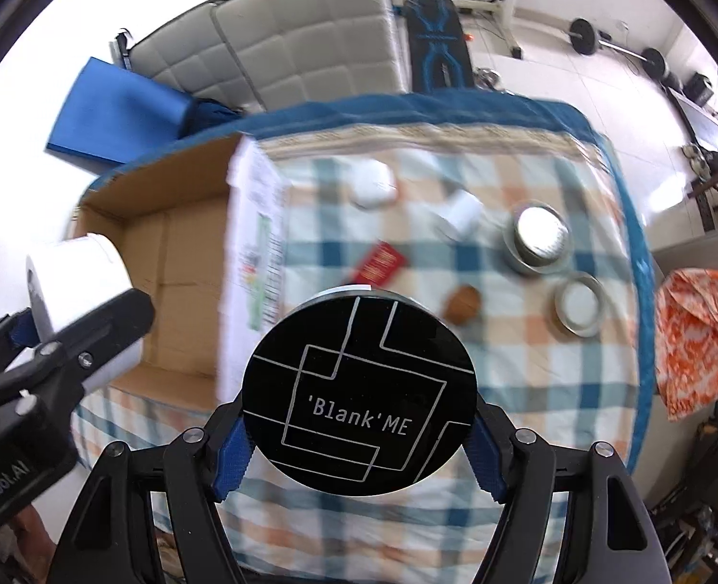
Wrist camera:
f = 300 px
Question: How far is it from the surface at (x=148, y=211) over to the black disc-shaped case at (x=358, y=396)? Measure in mm. Reply in plain English.
Answer: Close to 451 mm.

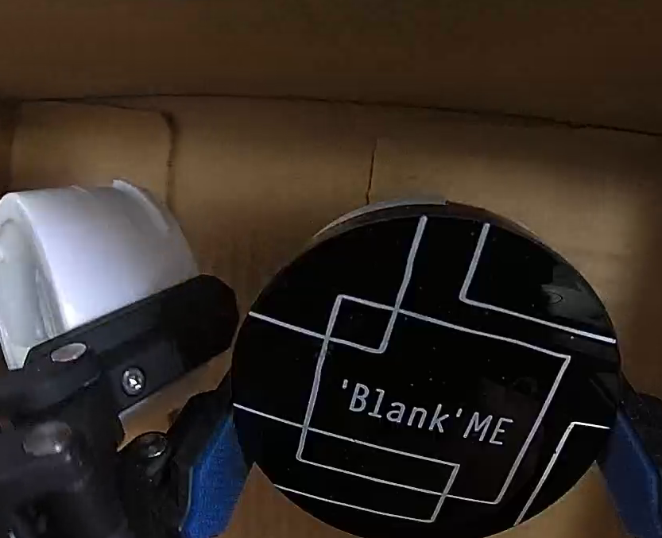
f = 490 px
Question: How far is it from the black tin at (x=428, y=386) over to the surface at (x=585, y=464)? Measure in mm. Reply in plain English.
Answer: Close to 40 mm.

